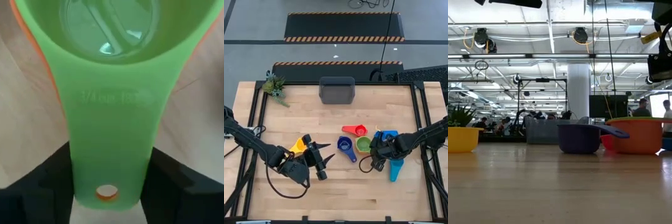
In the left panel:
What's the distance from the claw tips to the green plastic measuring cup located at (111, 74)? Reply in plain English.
Measured from the fingertips, the green plastic measuring cup located at (111, 74) is 0.057m away.

